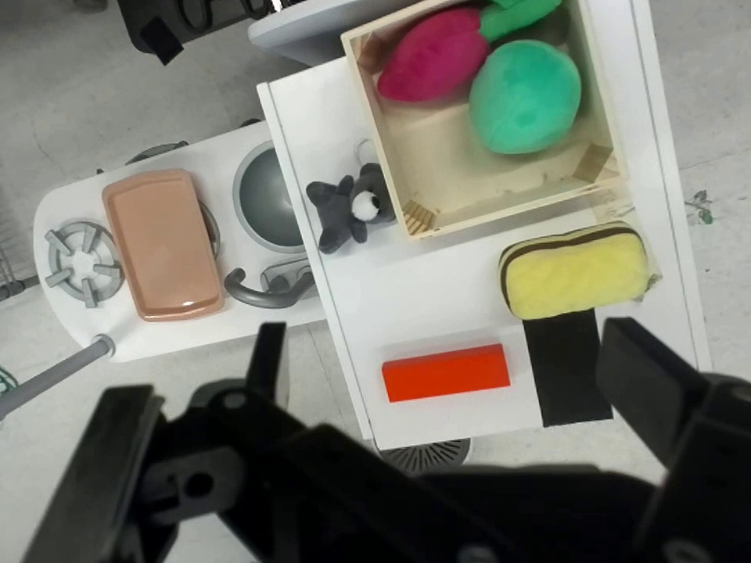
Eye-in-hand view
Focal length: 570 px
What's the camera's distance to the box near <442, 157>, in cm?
~40.1 cm
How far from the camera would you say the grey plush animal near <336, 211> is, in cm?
~40.2 cm
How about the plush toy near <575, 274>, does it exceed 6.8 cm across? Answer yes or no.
no
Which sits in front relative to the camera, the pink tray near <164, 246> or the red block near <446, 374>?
the red block
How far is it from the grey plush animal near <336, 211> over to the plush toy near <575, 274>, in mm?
~162 mm
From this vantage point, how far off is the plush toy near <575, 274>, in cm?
~35.5 cm
